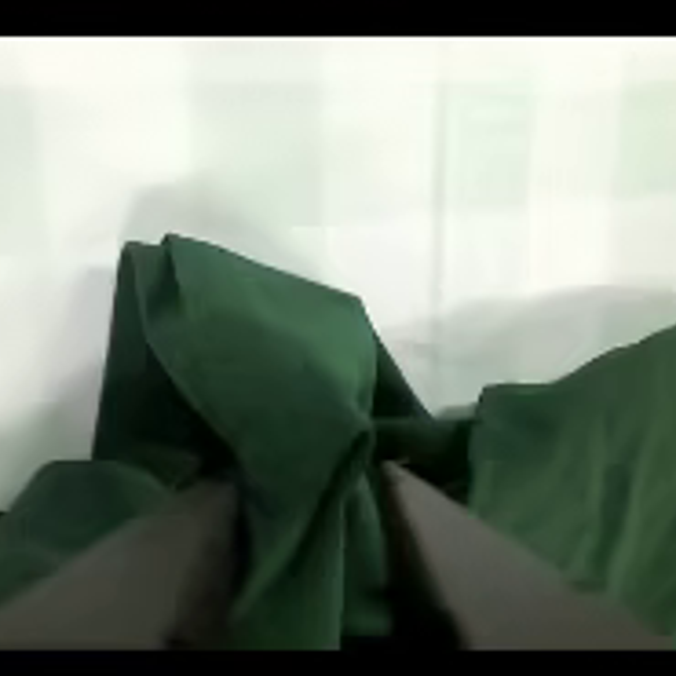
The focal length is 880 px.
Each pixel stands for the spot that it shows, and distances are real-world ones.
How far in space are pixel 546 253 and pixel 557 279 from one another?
0.011m

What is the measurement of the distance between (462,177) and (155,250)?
0.102 meters

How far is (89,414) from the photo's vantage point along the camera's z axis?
0.757ft

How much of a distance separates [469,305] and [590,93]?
0.081 meters

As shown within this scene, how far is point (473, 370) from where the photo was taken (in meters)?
0.295

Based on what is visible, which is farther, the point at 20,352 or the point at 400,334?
the point at 400,334

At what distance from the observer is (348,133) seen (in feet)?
0.820

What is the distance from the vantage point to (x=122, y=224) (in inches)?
8.79

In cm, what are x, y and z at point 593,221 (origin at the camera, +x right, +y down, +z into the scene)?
(8.9, -4.1, 30.7)

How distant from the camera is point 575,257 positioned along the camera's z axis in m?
0.307

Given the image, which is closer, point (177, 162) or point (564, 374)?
point (177, 162)

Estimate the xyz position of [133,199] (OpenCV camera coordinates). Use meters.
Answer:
(-0.052, -0.035, 0.223)

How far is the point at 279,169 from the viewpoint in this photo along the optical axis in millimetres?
242

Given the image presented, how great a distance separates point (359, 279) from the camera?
0.263m

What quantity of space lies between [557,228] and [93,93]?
0.161 metres

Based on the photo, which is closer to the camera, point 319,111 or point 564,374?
point 319,111

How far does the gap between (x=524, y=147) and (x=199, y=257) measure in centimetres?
11.9

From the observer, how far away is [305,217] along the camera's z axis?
0.249m

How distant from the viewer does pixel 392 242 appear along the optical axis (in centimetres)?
26.7

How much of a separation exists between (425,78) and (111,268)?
10.8cm

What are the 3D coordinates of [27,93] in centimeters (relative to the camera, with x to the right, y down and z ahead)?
(-7.2, -5.7, 20.4)
